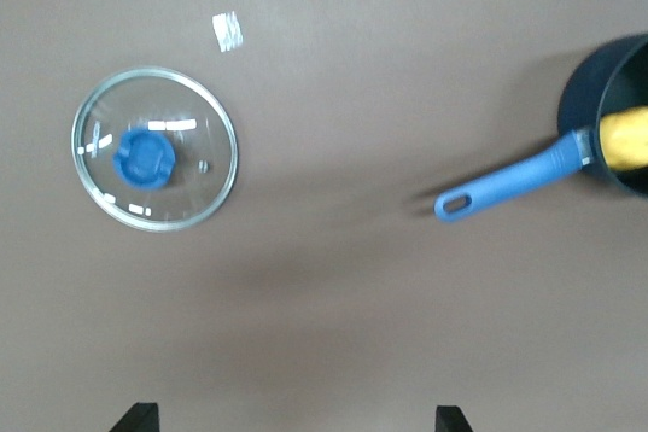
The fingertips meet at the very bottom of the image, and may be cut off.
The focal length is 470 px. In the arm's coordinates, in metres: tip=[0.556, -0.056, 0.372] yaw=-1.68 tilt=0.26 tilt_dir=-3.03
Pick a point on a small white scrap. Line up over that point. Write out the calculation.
Small white scrap: pixel (228, 31)
Going straight down, the gripper lands at: (299, 180)
Gap right in the picture ≈ -0.065 m
Gap up in the picture ≈ 0.154 m
Picture right, in the arm's axes = (cos(yaw), sin(yaw)) = (cos(-1.68), sin(-1.68)) = (-0.109, -0.994)
Picture up, in the arm's axes = (-sin(yaw), cos(yaw)) = (0.994, -0.109)
Move = gap right × picture right + gap up × picture up = -0.065 × (-0.109, -0.994) + 0.154 × (0.994, -0.109) = (0.160, 0.048) m
Target = tip + move = (0.556, -0.056) + (0.160, 0.048) = (0.716, -0.008) m
Distance to move = √(0.160² + 0.048²) = 0.167 m
Lined up before the move (within 0.02 m)? 0.167 ≥ 0.02, so no
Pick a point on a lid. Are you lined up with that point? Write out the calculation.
Lid: pixel (155, 147)
Going straight down, the gripper lands at: (299, 180)
Gap right in the picture ≈ -0.140 m
Gap up in the picture ≈ 0.047 m
Picture right, in the arm's axes = (cos(yaw), sin(yaw)) = (cos(-1.68), sin(-1.68)) = (-0.109, -0.994)
Picture up, in the arm's axes = (-sin(yaw), cos(yaw)) = (0.994, -0.109)
Move = gap right × picture right + gap up × picture up = -0.140 × (-0.109, -0.994) + 0.047 × (0.994, -0.109) = (0.062, 0.134) m
Target = tip + move = (0.556, -0.056) + (0.062, 0.134) = (0.618, 0.078) m
Distance to move = √(0.062² + 0.134²) = 0.148 m
Lined up (within 0.02 m)? 0.148 ≥ 0.02, so no
